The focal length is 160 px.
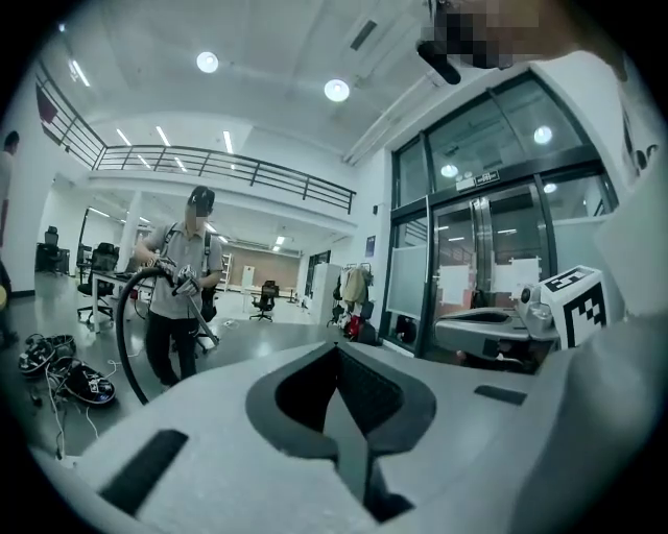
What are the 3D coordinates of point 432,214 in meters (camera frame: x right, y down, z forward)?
(1.726, -0.895, 2.404)

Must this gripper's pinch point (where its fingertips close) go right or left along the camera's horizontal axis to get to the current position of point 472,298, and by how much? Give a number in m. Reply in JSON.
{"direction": "right", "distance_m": 1.835}

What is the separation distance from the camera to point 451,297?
195.1 cm

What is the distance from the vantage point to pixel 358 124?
11.177ft

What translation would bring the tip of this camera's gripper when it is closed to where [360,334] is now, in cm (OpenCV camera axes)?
(47.7, 118.5, 255.3)

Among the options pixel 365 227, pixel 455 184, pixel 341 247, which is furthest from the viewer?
pixel 341 247

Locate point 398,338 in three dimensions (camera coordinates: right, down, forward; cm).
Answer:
(125.8, 142.6, 277.2)

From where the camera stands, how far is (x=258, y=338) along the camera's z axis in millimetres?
2341

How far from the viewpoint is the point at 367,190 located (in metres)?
3.830

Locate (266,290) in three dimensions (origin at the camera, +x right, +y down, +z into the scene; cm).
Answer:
(-182.2, 68.3, 406.1)

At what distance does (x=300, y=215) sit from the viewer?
356.3 centimetres

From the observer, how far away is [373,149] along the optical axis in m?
3.743

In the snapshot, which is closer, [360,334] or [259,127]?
[360,334]

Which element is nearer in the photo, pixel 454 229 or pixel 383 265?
pixel 454 229

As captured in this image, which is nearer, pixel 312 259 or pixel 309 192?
pixel 309 192

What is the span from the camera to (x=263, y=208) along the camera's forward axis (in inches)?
126.91

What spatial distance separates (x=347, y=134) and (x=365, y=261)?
375.2cm

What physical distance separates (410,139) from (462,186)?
2209 mm

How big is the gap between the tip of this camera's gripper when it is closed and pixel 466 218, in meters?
2.703

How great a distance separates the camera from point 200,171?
273.0 centimetres

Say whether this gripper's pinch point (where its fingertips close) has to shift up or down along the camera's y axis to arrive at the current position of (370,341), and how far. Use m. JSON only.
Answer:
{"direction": "down", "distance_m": 1.321}

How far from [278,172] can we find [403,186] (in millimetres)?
3069

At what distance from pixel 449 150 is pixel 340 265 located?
12.782 feet

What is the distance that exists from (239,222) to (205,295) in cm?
347.3

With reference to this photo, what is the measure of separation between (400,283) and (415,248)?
0.731 meters

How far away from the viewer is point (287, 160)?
365.2 centimetres

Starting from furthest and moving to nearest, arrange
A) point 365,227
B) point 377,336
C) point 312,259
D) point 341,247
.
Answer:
point 312,259, point 341,247, point 365,227, point 377,336
